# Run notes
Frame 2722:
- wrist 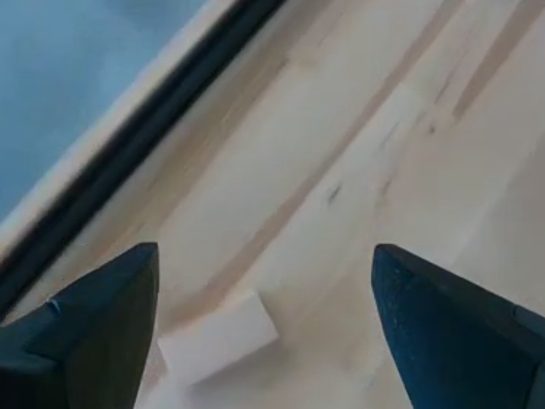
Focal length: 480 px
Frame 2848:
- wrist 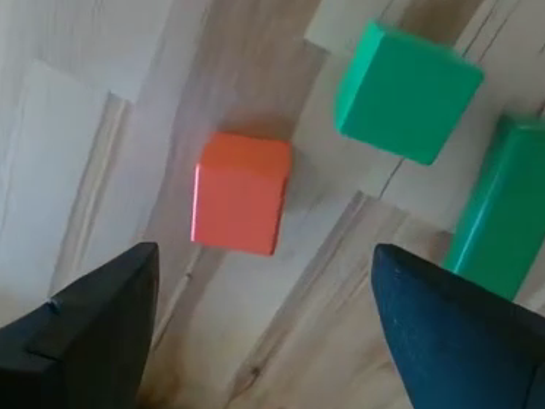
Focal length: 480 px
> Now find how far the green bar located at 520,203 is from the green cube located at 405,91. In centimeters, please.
around 6.1cm
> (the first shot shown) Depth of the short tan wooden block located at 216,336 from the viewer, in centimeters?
around 25.6cm
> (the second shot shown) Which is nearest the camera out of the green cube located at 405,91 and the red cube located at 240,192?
the green cube
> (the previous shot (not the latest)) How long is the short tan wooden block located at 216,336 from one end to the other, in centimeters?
around 6.0cm
